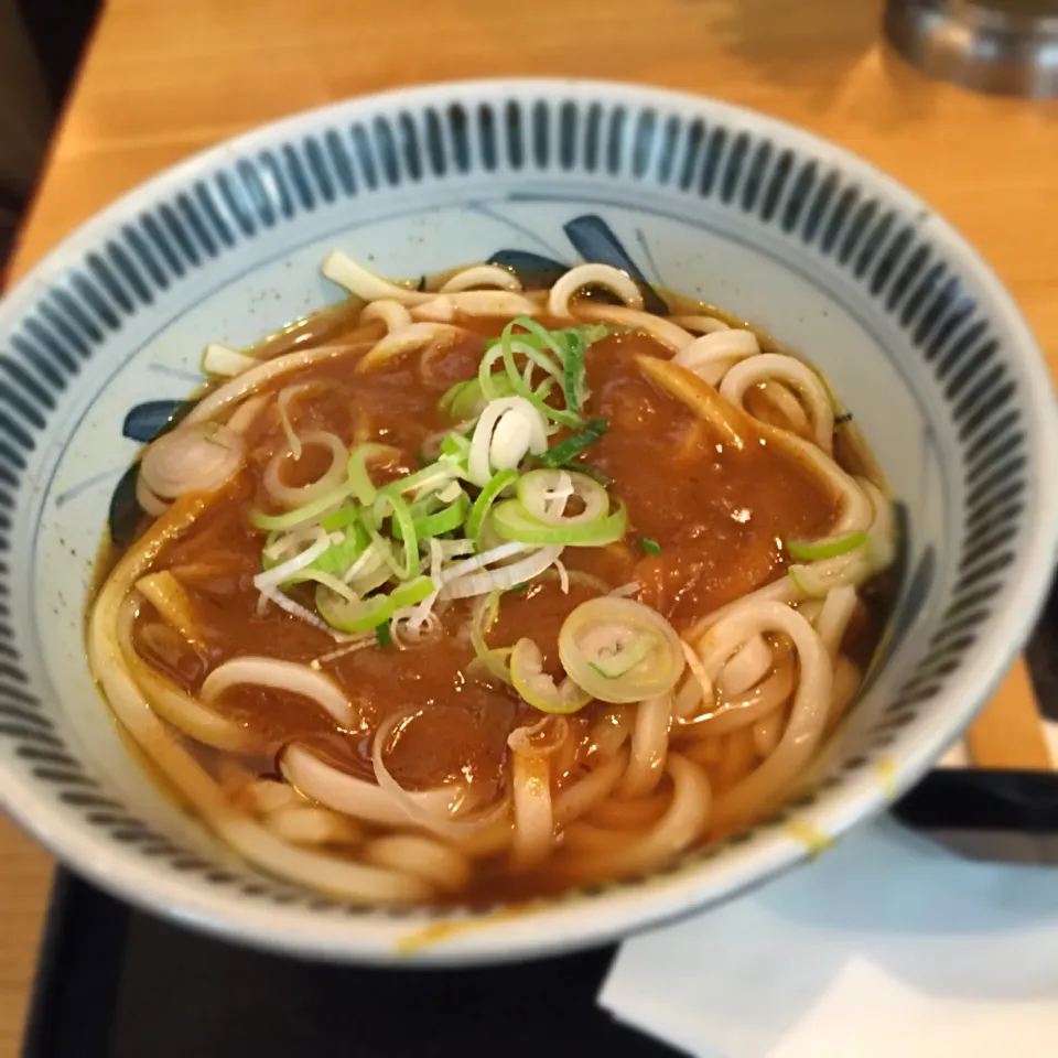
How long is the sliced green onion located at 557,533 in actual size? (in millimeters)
roughly 25 millimetres

